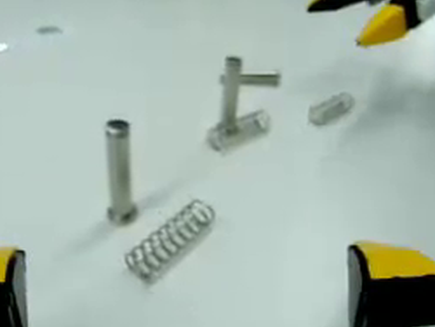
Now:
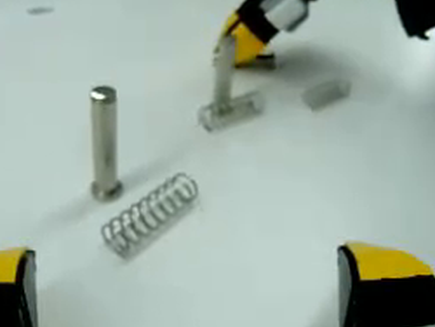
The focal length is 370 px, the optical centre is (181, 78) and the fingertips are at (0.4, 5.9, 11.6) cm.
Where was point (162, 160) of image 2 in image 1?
[175, 184]
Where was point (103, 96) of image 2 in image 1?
[117, 130]
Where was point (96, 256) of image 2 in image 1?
[119, 282]
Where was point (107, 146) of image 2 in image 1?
[123, 178]
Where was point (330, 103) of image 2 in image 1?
[336, 119]
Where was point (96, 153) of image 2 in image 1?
[111, 181]
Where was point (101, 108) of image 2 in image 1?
[118, 144]
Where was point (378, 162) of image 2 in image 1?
[383, 177]
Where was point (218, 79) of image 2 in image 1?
[224, 99]
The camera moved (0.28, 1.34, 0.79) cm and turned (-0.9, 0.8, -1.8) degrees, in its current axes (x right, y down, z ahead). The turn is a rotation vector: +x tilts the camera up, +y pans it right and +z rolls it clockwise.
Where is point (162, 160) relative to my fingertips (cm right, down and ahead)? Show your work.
Same point in image 1: (175, 184)
Lens distortion: too large to triangulate
Estimated depth ≈ 21.0 cm
Right of the camera = (x - centre x) × depth / focal length = (162 - 181) × 21.0 / 370 = -1.1 cm
Down from the camera = (y - centre y) × depth / focal length = (160 - 78) × 21.0 / 370 = 4.7 cm
From the fingertips = (right, down, depth) - fingertips = (-1.1, 4.7, 21.0) - (0.4, 5.9, 11.6) = (-1.5, -1.2, 9.4) cm
Between the fingers? no
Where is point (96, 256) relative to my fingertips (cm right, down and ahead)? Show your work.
Same point in image 1: (119, 282)
Lens distortion: too large to triangulate
Estimated depth ≈ 14.3 cm
Right of the camera ≈ -3.6 cm
Down from the camera ≈ 7.7 cm
From the fingertips = (right, down, depth) - fingertips = (-3.6, 7.7, 14.3) - (0.4, 5.9, 11.6) = (-4.0, 1.8, 2.7) cm
Between the fingers? no
